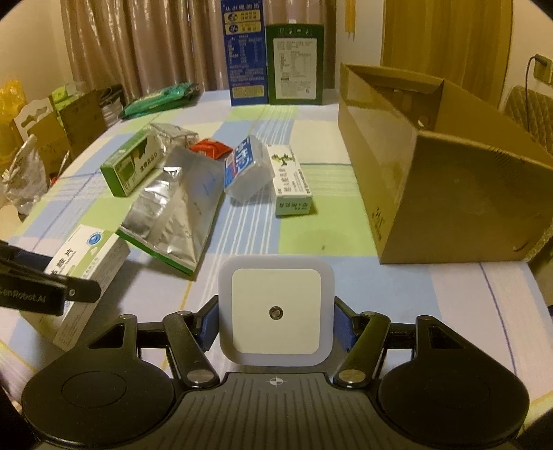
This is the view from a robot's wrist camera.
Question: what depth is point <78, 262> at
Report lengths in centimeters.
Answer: Estimated at 18.7 cm.

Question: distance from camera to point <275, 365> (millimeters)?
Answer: Looks like 118 mm.

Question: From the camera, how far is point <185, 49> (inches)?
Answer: It's roughly 45.3 in from the lens.

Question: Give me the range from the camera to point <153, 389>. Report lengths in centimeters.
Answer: 4.8 cm or so.

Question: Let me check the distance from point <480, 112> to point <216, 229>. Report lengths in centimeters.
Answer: Around 42.1 cm.

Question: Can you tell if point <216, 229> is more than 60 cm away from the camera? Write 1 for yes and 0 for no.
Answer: 0

